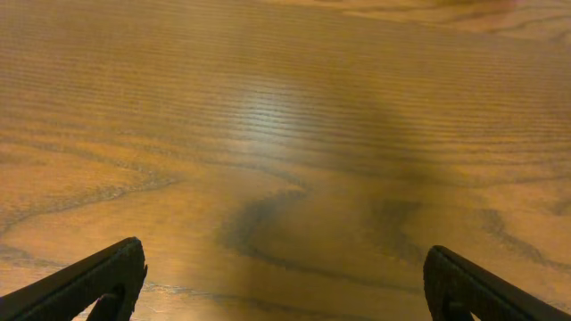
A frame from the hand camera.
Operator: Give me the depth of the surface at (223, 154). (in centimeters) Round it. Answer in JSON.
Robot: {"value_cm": 20}
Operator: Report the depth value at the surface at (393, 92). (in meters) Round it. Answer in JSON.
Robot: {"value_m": 0.24}
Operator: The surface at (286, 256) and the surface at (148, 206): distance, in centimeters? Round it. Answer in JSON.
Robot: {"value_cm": 9}
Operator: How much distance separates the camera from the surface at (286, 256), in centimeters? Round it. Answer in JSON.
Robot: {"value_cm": 17}
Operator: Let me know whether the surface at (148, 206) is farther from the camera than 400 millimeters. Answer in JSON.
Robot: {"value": false}
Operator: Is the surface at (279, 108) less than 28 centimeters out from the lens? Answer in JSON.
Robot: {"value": true}
